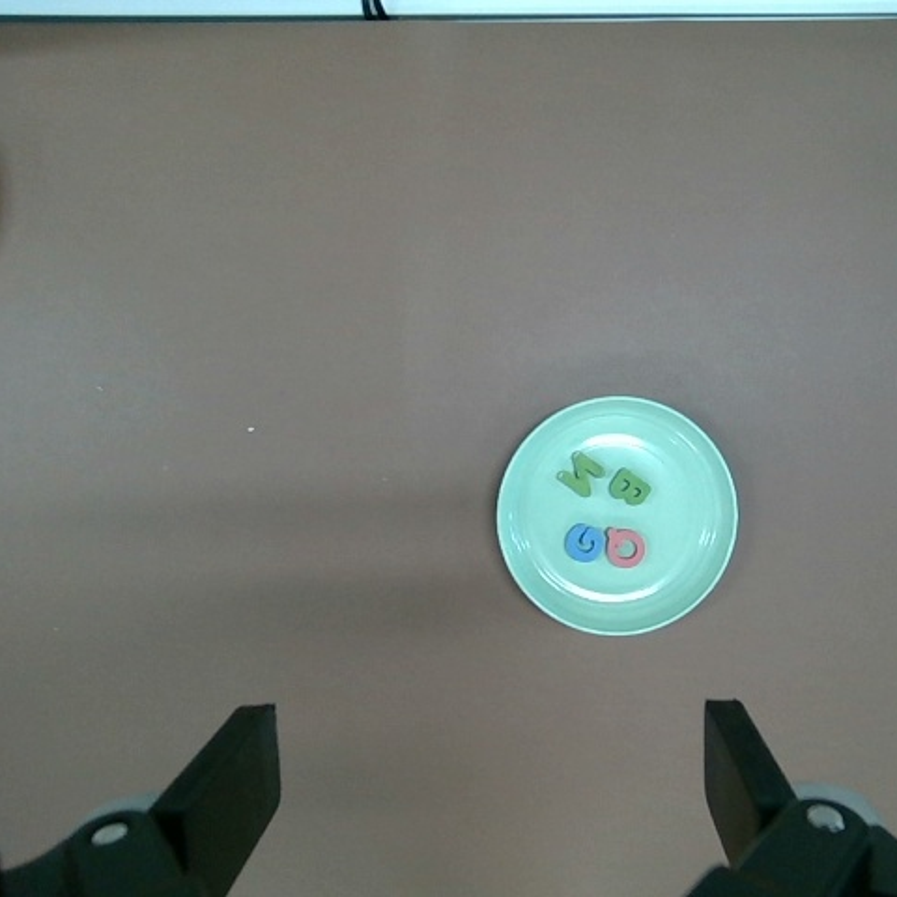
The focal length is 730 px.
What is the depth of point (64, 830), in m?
0.636
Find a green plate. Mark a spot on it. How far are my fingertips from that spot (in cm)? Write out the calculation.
Where the fingertips would meet: at (491, 714), depth ≈ 16.4 cm
Green plate: at (619, 499), depth ≈ 61.4 cm
Forward = object depth - fingertip depth = 61.4 - 16.4 = 45.0 cm
Right of the fingertips ≈ 7.9 cm
Down from the fingertips ≈ -1.9 cm
Distance = sqrt(forward^2 + right^2 + down^2) = sqrt(45.0^2 + 7.9^2 + (-1.9)^2) = 45.7 cm
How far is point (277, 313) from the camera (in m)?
0.610
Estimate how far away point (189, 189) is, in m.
0.605
